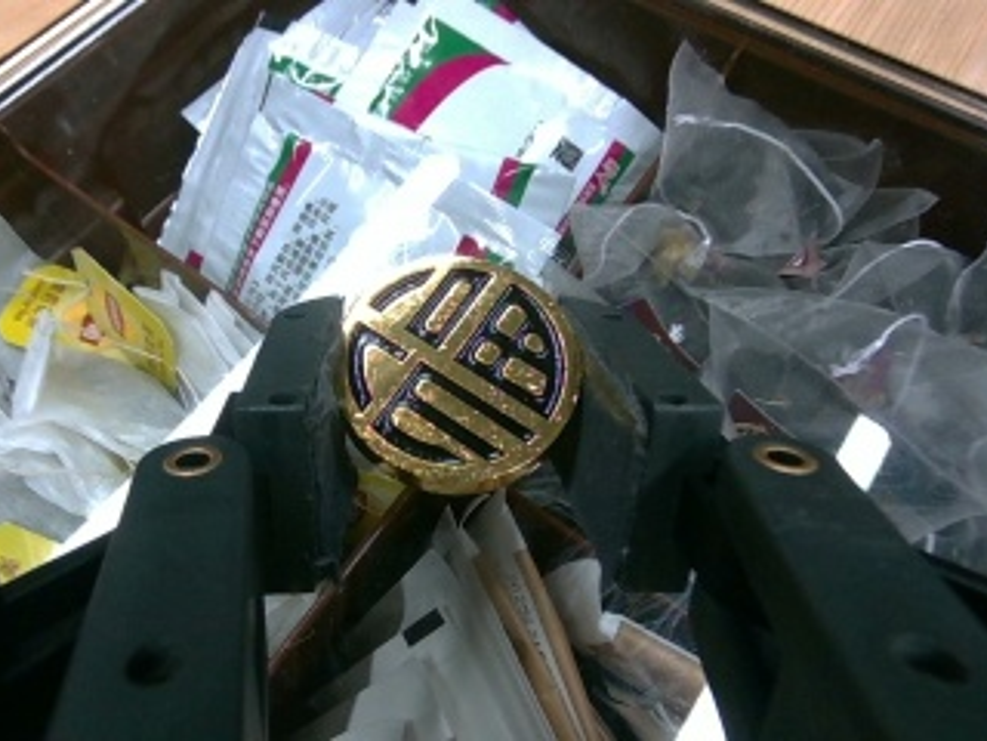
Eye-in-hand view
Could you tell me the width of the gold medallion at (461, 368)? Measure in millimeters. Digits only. 32
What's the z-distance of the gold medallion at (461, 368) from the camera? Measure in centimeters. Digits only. 9.3
